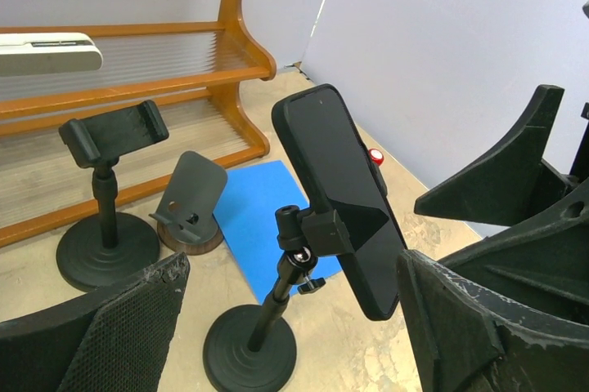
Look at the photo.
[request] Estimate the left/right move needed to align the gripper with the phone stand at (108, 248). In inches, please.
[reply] 9.6 inches left or so.
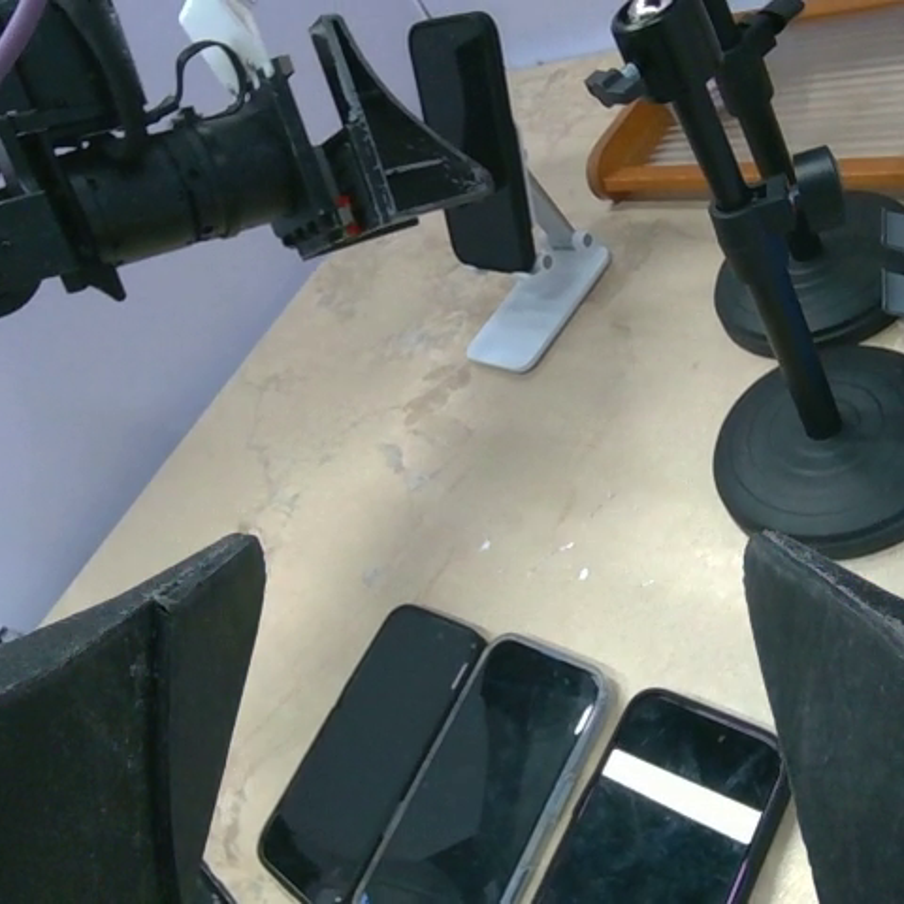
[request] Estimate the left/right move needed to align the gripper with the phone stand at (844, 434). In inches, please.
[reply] 5.9 inches right or so.
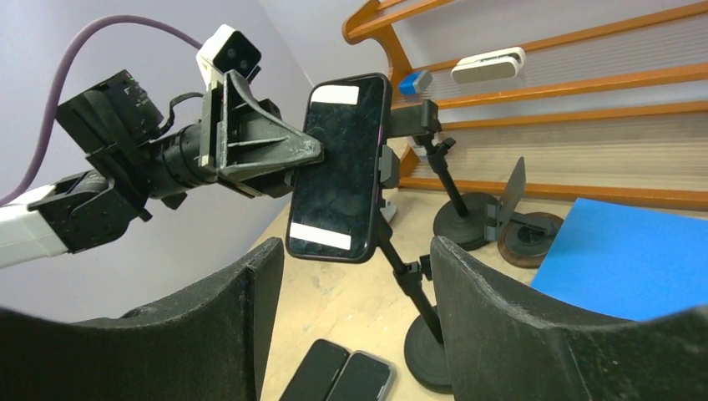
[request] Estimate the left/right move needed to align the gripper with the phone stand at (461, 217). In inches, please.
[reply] 6.2 inches right or so.
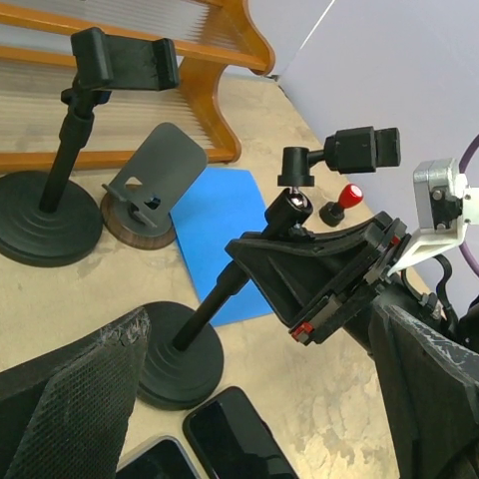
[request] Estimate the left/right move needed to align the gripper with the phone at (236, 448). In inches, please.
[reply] 1.7 inches left or so.
